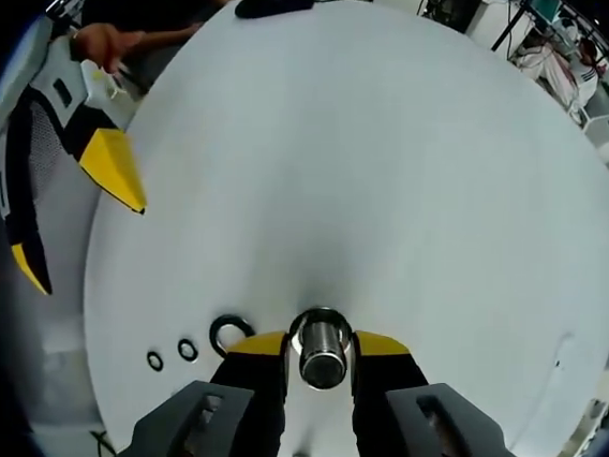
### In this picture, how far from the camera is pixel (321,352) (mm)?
77 millimeters

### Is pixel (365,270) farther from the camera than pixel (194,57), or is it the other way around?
pixel (194,57)

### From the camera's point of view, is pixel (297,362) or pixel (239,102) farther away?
pixel (239,102)

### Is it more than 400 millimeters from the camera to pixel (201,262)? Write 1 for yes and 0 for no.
0

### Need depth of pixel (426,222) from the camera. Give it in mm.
145 millimeters

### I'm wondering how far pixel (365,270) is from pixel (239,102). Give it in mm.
170 millimeters

